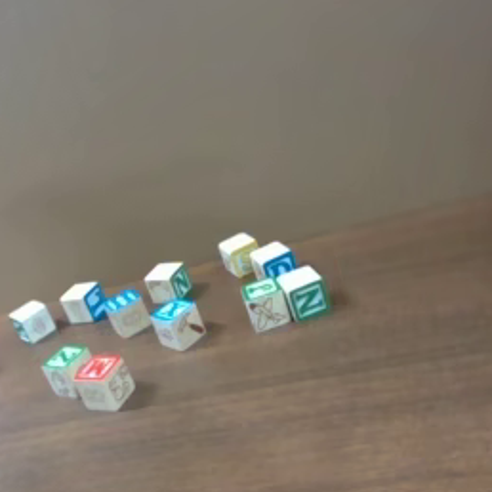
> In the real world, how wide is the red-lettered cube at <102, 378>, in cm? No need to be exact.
Roughly 4 cm
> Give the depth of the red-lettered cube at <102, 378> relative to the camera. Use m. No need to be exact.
Roughly 0.45 m
